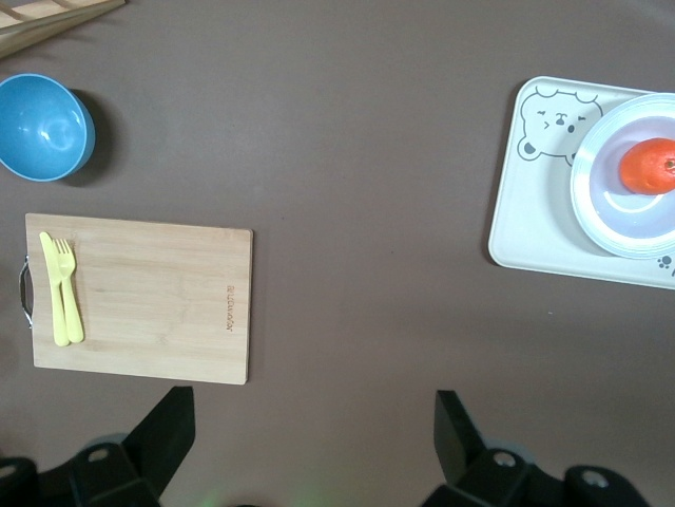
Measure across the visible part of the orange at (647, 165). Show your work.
Actual span ≈ 7.1 cm
Edge pixels: (647, 139), (647, 193)
Span in the image = 193 - 139 = 54 px
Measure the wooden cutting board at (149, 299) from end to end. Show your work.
Actual span ≈ 32.7 cm
Edge pixels: (33, 291), (249, 307)
Span in the image = sqrt((249 - 33)^2 + (307 - 291)^2) = 217 px
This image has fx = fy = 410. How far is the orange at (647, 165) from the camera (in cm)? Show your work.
Distance = focal length * actual span / span in the image = 410 * 7.1 / 54 = 53.9 cm
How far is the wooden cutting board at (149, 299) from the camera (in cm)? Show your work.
Distance = focal length * actual span / span in the image = 410 * 32.7 / 217 = 61.8 cm
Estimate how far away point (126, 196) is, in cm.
59.4
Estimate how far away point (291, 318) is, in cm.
62.1
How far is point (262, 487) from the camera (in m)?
0.67
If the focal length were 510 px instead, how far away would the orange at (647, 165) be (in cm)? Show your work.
Distance = focal length * actual span / span in the image = 510 * 7.1 / 54 = 67.1 cm
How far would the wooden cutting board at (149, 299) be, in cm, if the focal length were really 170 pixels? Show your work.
Distance = focal length * actual span / span in the image = 170 * 32.7 / 217 = 25.6 cm
